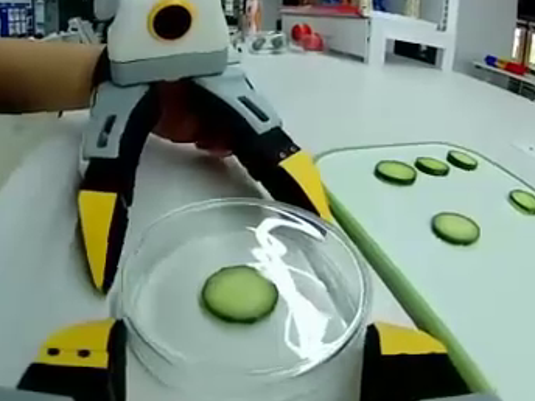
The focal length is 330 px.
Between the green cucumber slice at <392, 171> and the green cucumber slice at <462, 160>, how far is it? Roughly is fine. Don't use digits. Nine centimetres
